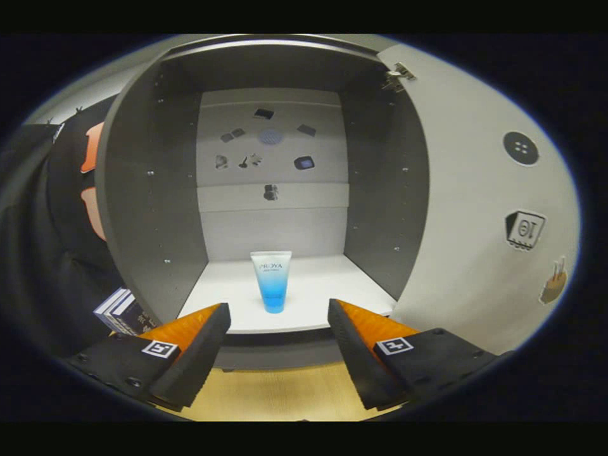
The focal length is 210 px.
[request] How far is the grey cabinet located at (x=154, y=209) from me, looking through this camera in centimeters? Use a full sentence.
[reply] From the viewpoint of this photo, the grey cabinet located at (x=154, y=209) is 23.6 cm away.
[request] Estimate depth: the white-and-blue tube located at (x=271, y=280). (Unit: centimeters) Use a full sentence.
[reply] The picture puts the white-and-blue tube located at (x=271, y=280) at a depth of 25.8 cm.
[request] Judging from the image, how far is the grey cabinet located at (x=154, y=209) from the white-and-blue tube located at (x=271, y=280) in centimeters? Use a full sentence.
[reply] The actual distance between the grey cabinet located at (x=154, y=209) and the white-and-blue tube located at (x=271, y=280) is close to 20.2 cm.
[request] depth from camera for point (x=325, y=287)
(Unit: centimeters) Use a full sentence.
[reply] Point (x=325, y=287) appears at a camera distance of 39.1 cm.
